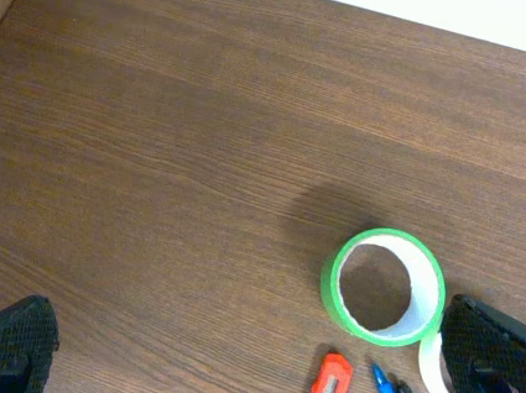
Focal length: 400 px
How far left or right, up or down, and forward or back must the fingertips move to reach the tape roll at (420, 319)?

Right by 13.5 cm, then down by 17.5 cm, then forward by 16.5 cm

